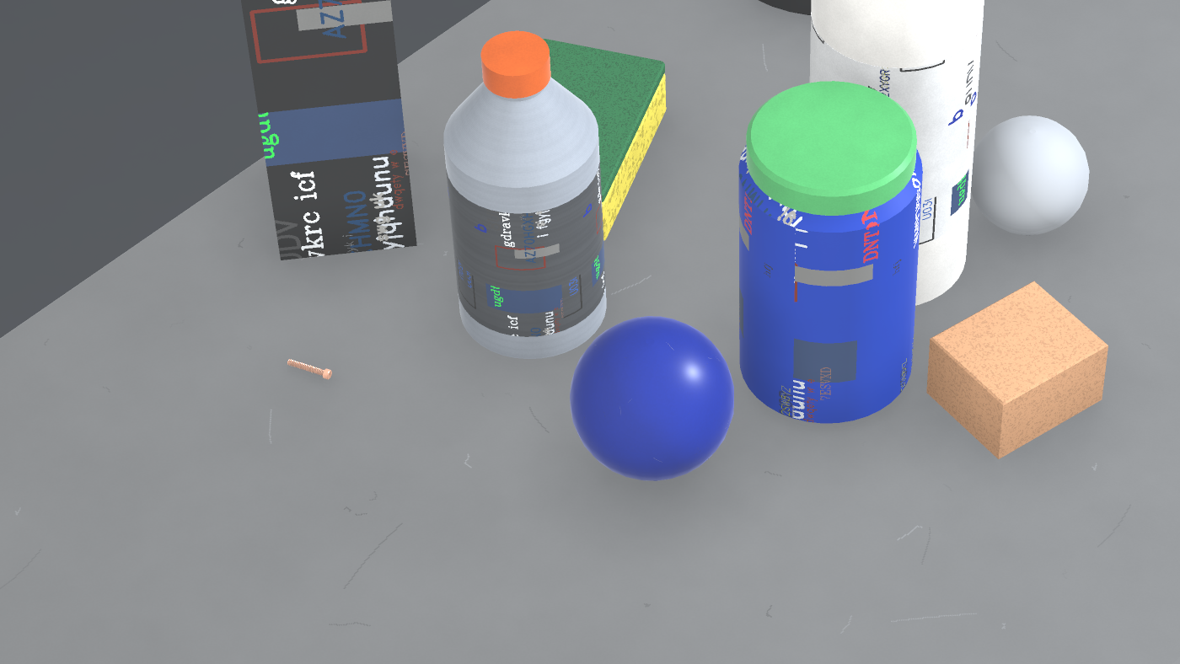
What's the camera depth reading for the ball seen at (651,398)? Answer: About 1.34m.
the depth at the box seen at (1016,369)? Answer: 1.38m from the camera.
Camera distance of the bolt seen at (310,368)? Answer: It's 1.44m away.
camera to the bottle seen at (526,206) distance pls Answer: 1.37m or so.
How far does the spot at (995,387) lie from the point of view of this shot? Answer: Somewhere near 1.37m.
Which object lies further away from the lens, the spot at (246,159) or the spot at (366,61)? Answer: The spot at (246,159), by depth.
